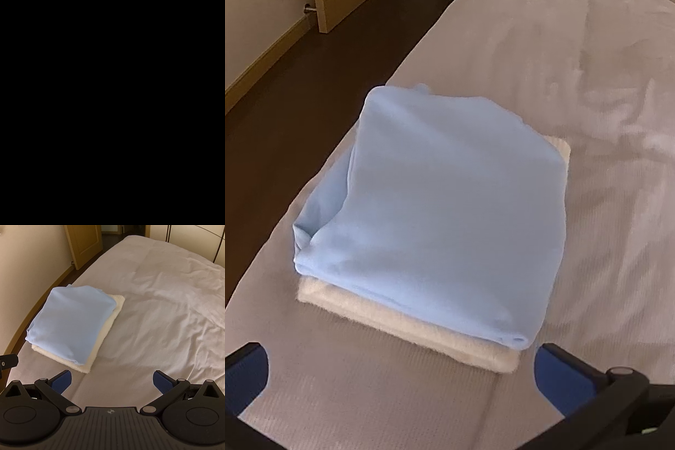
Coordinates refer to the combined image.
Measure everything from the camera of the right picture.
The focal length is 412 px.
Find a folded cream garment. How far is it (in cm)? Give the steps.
Position in the image: (456, 344)
Opposite edges: (298, 288), (517, 366)
Size in the image = sqrt((517 - 298)**2 + (366 - 288)**2) = 232 px
True size ~ 22.2 cm
Depth = focal length * true size / size in the image = 412 * 22.2 / 232 = 39.4 cm
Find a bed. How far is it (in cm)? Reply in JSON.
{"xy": [658, 127], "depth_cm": 52.2}
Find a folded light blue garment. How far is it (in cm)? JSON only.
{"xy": [440, 221], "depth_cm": 34.6}
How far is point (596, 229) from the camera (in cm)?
46.2
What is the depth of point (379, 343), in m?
0.380
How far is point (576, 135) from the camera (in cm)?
53.0
